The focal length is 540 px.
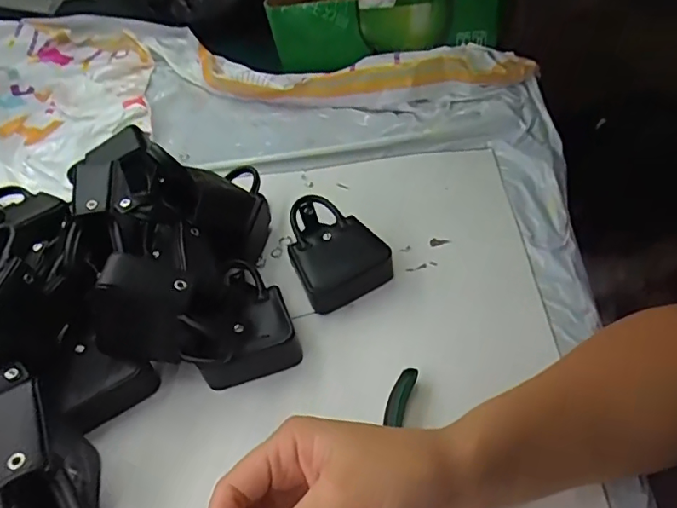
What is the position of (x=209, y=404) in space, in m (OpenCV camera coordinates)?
(-0.099, 0.115, 0.411)

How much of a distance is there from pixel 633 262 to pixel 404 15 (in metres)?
0.559

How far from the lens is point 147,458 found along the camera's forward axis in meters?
0.399

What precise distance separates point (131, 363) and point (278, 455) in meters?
0.200

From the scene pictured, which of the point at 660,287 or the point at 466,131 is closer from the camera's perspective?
the point at 466,131

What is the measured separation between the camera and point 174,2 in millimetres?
843

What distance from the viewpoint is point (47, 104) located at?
0.764 m

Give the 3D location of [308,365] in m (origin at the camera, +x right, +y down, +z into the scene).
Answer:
(-0.023, 0.087, 0.418)

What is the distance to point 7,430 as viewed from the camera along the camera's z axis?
286mm

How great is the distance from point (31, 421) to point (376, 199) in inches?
13.97

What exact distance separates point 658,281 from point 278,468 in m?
0.969

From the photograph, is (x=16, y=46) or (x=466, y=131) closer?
(x=466, y=131)

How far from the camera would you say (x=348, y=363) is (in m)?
0.415

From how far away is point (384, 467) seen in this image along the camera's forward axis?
0.230m

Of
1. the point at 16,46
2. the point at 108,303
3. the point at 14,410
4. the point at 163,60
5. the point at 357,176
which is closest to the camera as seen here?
the point at 14,410

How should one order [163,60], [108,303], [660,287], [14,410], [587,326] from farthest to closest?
[660,287], [163,60], [587,326], [108,303], [14,410]

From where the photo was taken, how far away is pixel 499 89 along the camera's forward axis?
0.629m

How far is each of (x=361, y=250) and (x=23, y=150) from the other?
0.497 metres

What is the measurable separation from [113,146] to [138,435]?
0.976 ft

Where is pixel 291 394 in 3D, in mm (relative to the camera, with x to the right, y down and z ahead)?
(-36, 108, 412)

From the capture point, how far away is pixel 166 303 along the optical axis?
362mm

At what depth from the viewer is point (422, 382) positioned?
0.391 meters

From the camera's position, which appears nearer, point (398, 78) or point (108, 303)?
point (108, 303)
